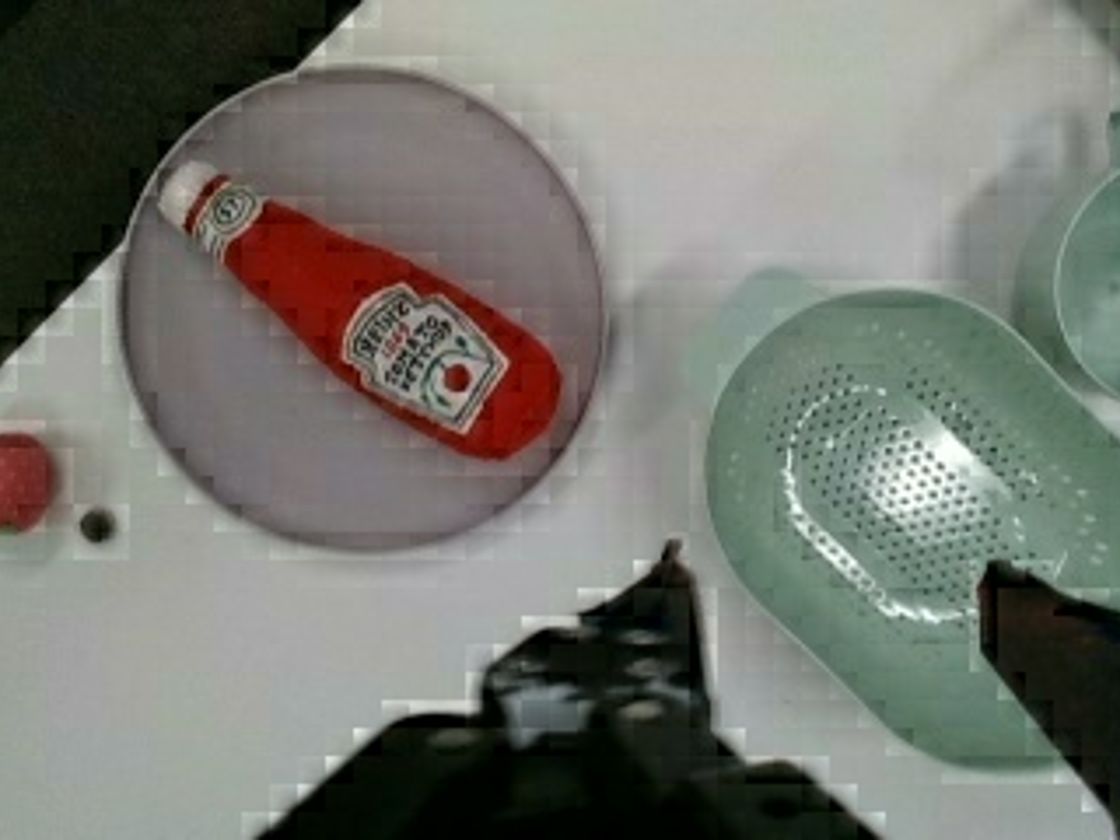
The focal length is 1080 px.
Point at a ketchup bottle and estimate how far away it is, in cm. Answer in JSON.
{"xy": [365, 330], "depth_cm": 51.7}
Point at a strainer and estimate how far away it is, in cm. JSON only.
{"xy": [946, 509], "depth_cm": 54.5}
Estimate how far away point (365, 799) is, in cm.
9.4
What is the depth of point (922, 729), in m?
0.510
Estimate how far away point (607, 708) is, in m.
0.109
